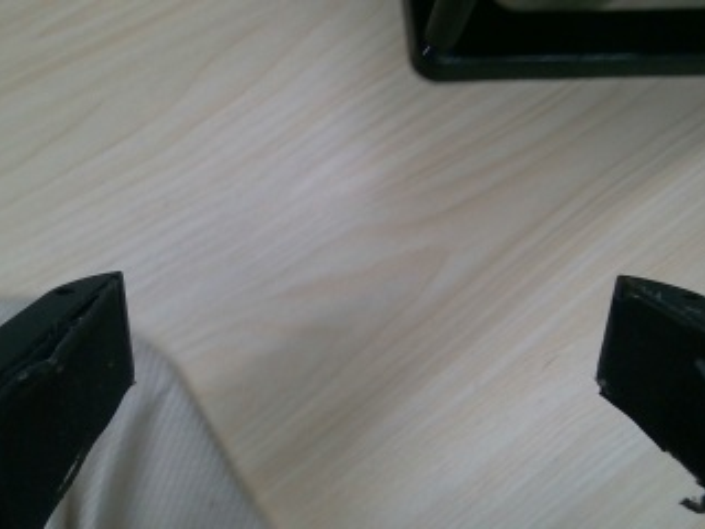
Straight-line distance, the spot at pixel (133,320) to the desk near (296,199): 8.1 cm.
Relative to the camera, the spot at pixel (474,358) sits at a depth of 18.9 cm.
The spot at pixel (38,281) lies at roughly 18.0 cm from the camera.
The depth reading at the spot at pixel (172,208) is 19.3 cm.
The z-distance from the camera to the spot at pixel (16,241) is 18.3 cm.
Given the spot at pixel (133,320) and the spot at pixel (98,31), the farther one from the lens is the spot at pixel (98,31).
